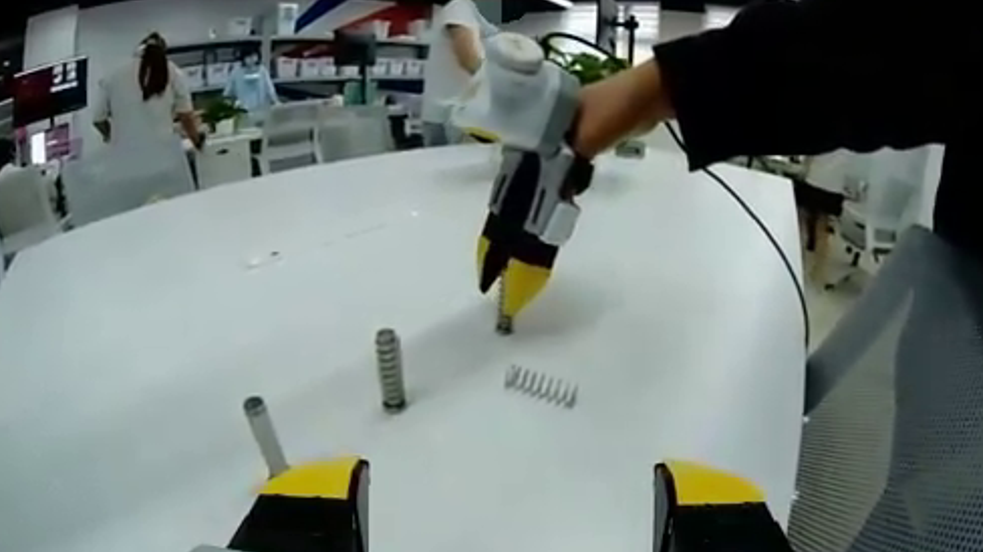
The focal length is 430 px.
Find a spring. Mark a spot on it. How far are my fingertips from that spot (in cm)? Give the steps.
Where the fingertips would meet: pixel (531, 469), depth: about 11.6 cm
Spring: pixel (544, 387), depth: about 29.5 cm
Ahead = object depth - fingertip depth = 29.5 - 11.6 = 17.9 cm
Right of the fingertips: about 1.5 cm
Down from the fingertips: about 2.5 cm
Distance = sqrt(ahead^2 + right^2 + down^2) = sqrt(17.9^2 + 1.5^2 + 2.5^2) = 18.1 cm
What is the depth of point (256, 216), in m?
0.643
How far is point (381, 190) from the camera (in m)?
0.834
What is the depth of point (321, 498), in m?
0.082
